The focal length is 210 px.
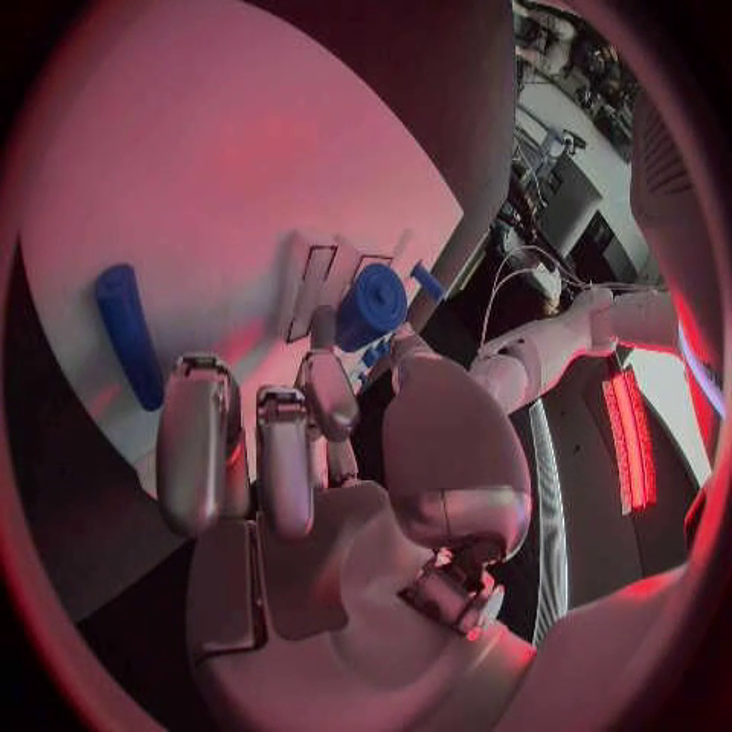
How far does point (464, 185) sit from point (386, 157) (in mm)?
170

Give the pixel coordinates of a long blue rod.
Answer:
[127, 334]

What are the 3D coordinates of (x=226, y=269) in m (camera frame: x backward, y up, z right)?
(-0.074, 0.033, -0.059)

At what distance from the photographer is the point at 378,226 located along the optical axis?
0.456 ft

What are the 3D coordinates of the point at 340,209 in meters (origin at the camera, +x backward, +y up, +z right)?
(-0.103, 0.070, -0.012)

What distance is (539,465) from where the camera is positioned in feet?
5.62

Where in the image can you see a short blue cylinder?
(371, 305)

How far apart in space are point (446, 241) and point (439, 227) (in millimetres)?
63

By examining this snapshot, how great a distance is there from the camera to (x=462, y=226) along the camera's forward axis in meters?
0.30

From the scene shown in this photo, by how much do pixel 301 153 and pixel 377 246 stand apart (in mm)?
95

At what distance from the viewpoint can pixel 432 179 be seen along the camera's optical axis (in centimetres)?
14.5

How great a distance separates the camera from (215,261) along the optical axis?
0.07 meters

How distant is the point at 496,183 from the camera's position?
29.4 cm

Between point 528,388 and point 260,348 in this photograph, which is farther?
point 528,388

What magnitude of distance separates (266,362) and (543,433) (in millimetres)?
2959

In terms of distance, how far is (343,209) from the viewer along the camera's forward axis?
105mm

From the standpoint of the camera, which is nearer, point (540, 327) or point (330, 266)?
point (330, 266)

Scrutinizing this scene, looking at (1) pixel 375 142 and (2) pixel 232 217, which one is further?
(1) pixel 375 142

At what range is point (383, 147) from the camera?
9.1 cm
